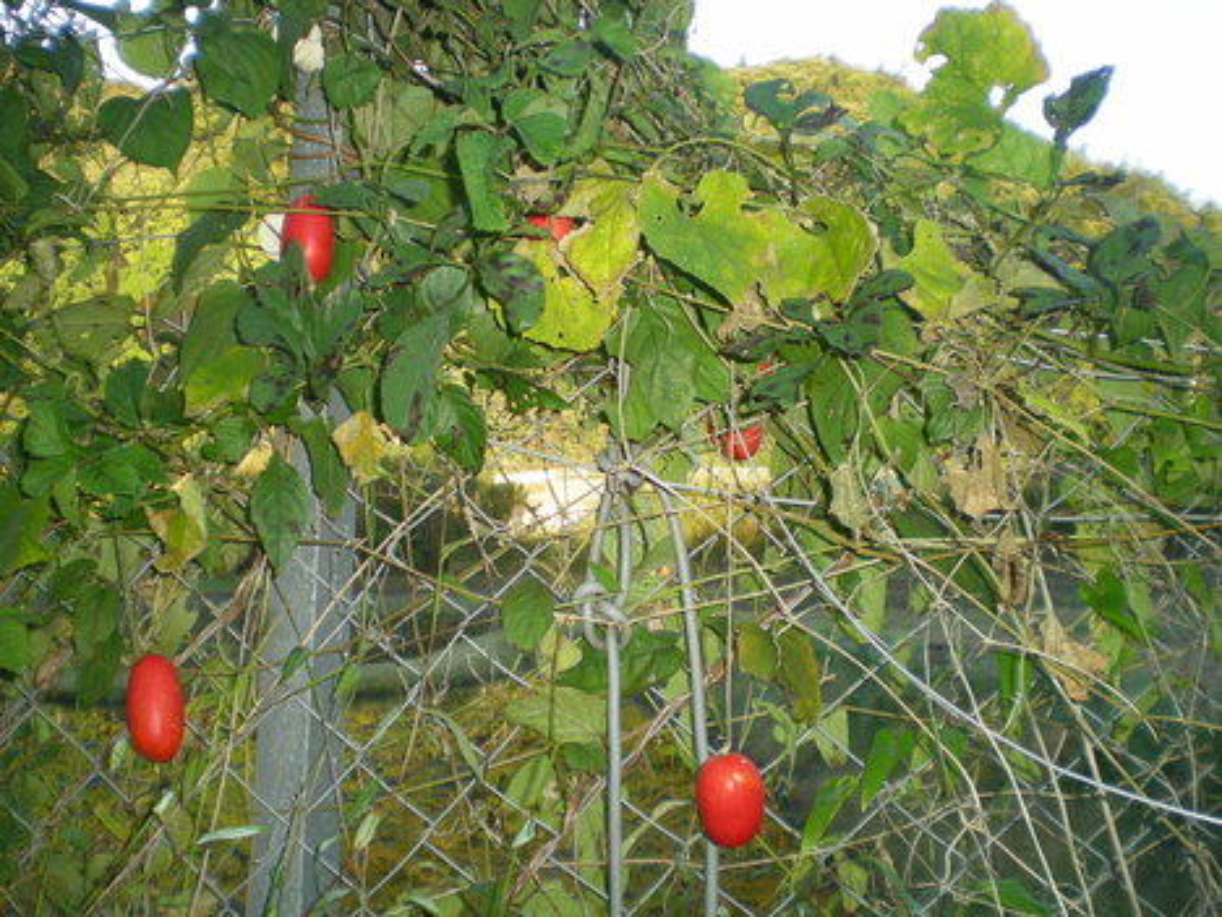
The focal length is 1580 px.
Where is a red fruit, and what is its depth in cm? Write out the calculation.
Location: (155, 709)
Endpoints: (152, 654), (157, 761)
Size in the image = sqrt((157 - 152)^2 + (761 - 654)^2) = 107 px
Real size: about 6.2 cm
Depth = focal length * real size / size in the image = 1580 * 6.2 / 107 = 91.6 cm
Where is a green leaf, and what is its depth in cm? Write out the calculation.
Location: (706, 233)
Endpoints: (643, 184), (758, 275)
Size in the image = sqrt((758 - 643)^2 + (275 - 184)^2) = 147 px
Real size: about 7.2 cm
Depth = focal length * real size / size in the image = 1580 * 7.2 / 147 = 77.4 cm
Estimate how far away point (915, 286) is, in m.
0.794
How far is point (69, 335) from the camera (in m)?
0.958
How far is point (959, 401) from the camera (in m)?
0.809
